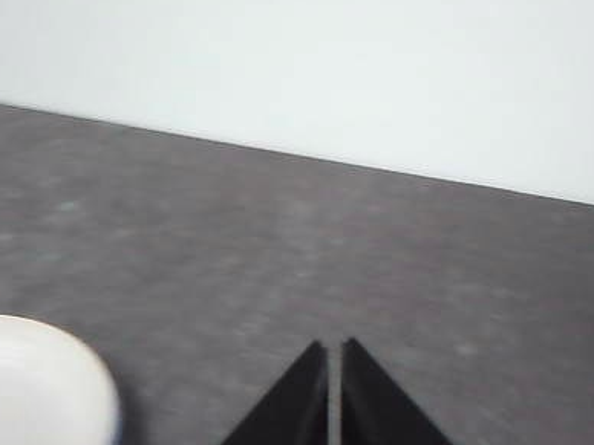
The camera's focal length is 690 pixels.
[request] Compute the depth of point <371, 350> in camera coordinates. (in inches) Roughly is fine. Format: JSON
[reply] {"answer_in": 20}
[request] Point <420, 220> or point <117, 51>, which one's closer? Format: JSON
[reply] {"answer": "point <420, 220>"}
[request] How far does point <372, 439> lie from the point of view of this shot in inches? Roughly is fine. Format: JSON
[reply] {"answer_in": 3}
